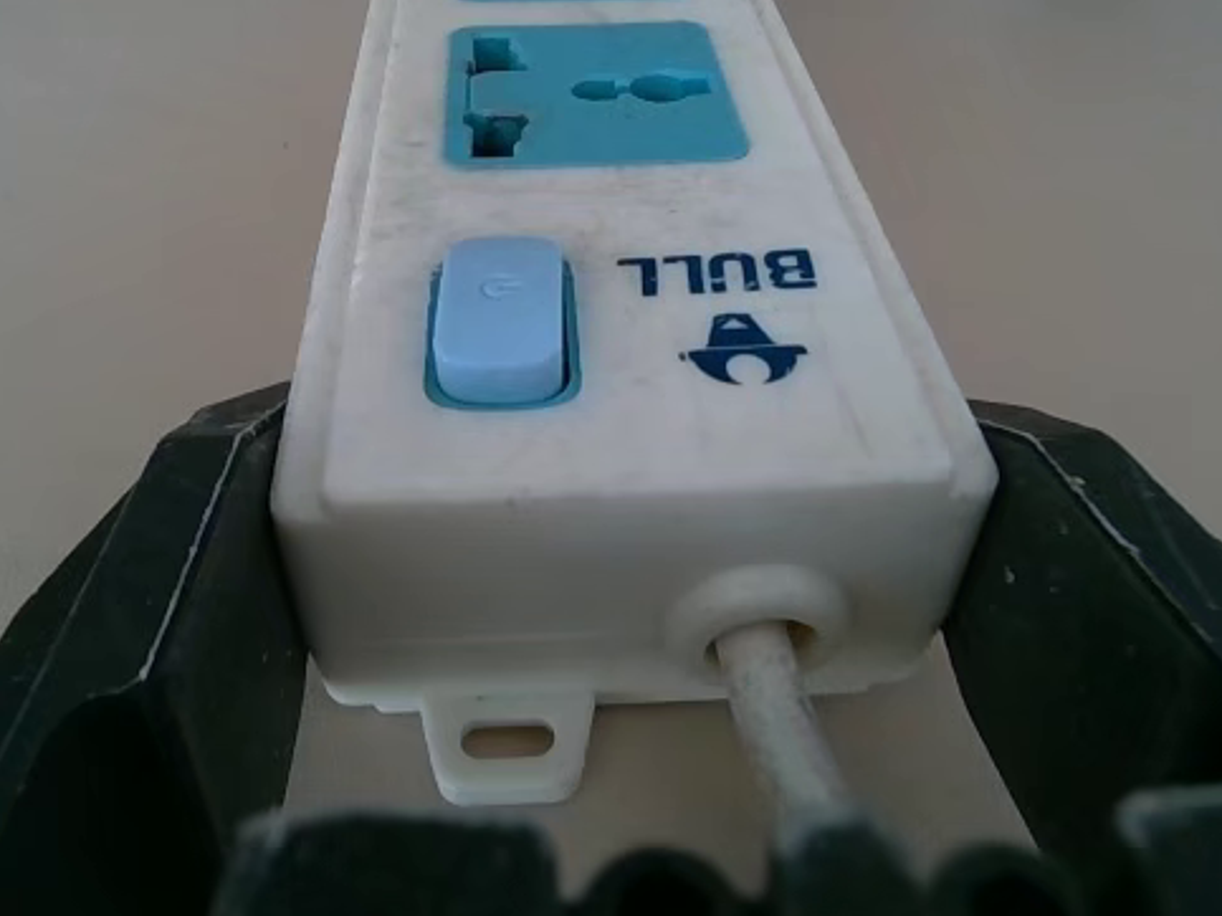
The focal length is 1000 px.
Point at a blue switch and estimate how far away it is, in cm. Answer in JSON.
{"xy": [502, 284], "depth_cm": 8.3}
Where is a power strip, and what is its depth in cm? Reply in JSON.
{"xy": [626, 398], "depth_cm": 7.9}
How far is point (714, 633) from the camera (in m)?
0.08
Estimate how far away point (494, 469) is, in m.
0.07
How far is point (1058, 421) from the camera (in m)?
0.08
